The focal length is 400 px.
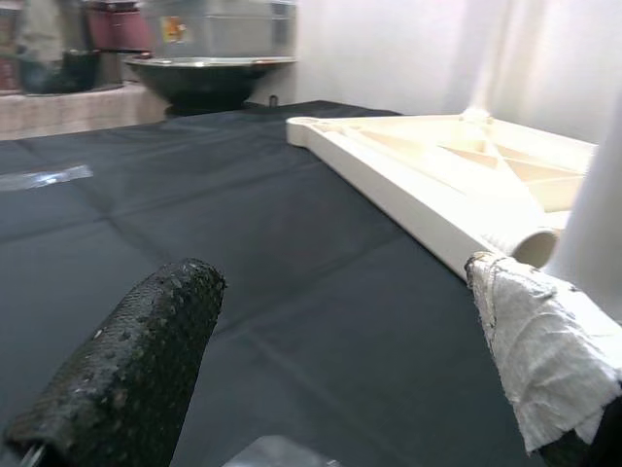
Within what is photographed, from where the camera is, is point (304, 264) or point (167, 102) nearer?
point (304, 264)

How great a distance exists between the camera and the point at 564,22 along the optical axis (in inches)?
24.25

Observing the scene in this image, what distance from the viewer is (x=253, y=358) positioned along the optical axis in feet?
0.717

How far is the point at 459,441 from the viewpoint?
0.583 feet

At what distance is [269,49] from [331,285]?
0.858m

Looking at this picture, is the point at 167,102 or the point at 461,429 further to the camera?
the point at 167,102

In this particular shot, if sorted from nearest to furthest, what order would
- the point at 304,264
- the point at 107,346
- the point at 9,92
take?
the point at 107,346
the point at 304,264
the point at 9,92

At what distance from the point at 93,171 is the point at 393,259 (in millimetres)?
372

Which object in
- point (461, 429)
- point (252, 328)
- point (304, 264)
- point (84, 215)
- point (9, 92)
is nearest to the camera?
point (461, 429)

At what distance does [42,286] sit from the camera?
268 mm

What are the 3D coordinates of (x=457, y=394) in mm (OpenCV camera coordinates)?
(71, 82, 201)

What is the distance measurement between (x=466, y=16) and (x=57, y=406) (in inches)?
32.61

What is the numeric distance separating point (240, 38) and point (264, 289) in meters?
0.810

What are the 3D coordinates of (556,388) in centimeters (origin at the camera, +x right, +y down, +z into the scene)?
(3.9, 2.6, 6.5)

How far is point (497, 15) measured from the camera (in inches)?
26.36

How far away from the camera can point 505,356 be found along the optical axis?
7.9cm

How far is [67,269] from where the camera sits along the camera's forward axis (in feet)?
0.940

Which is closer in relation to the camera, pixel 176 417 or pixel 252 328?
pixel 176 417

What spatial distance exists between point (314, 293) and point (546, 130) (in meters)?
0.598

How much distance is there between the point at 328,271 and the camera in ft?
0.978

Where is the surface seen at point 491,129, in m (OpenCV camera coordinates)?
(0.295, -0.176, 0.673)

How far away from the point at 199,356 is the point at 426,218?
0.910ft

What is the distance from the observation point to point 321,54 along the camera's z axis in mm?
962
